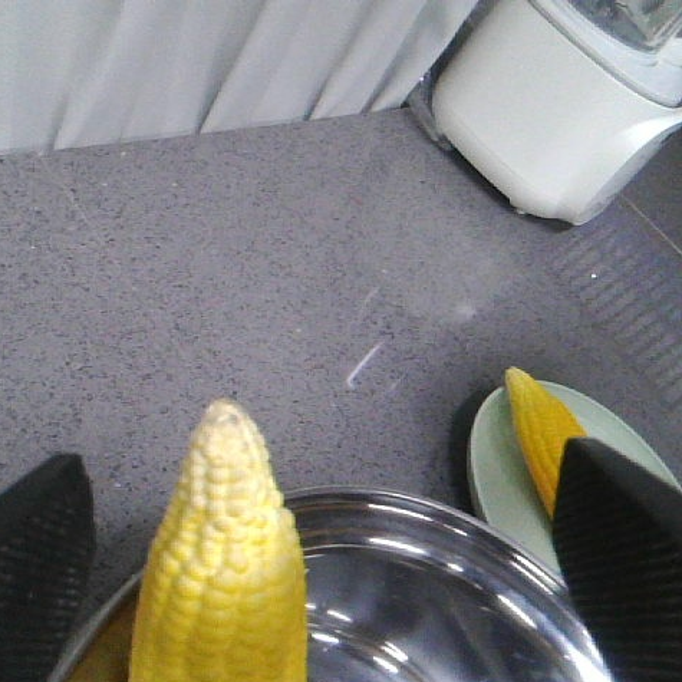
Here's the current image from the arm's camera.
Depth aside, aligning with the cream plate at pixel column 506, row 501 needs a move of 4.8 inches right and 8.2 inches down.
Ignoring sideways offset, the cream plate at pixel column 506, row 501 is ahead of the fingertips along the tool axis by 10.8 inches.
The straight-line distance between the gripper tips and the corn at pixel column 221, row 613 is 2.3 inches.
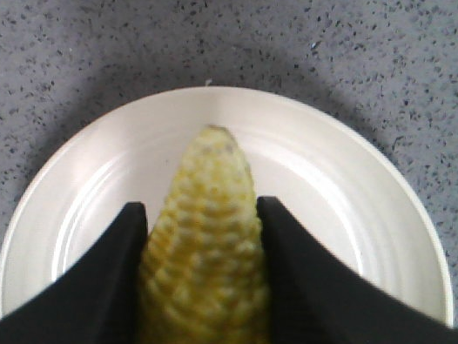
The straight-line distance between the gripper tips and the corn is 1.3 inches.
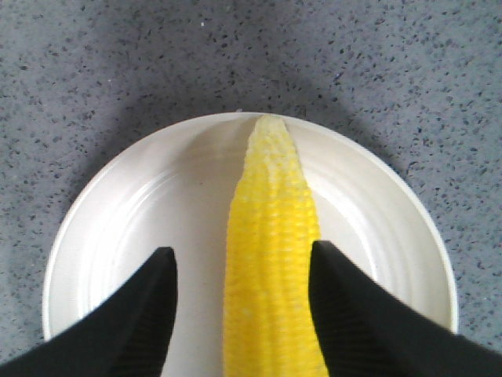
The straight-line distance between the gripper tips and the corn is 2.4 inches.
